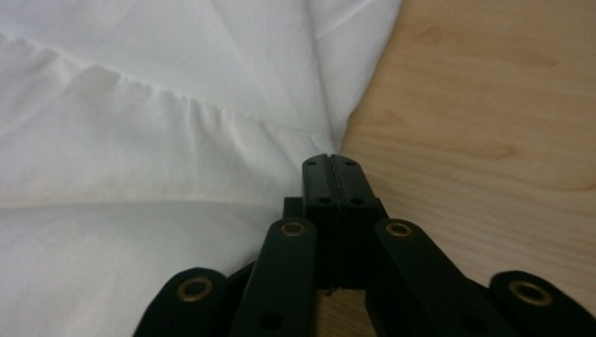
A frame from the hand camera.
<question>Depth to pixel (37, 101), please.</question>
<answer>about 0.149 m</answer>
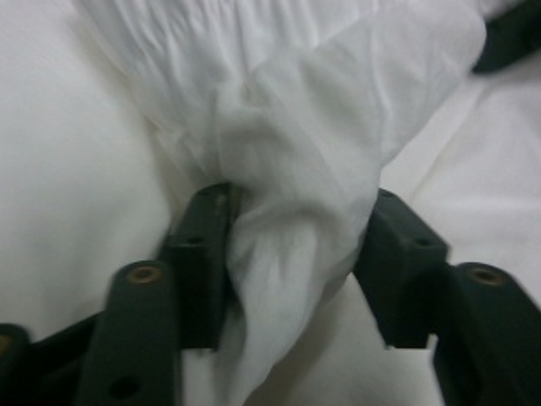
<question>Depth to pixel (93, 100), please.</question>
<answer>about 0.149 m</answer>
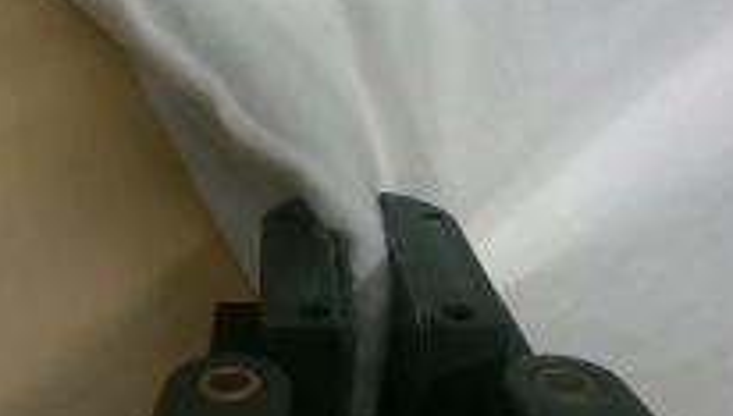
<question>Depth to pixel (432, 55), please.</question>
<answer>about 0.130 m</answer>
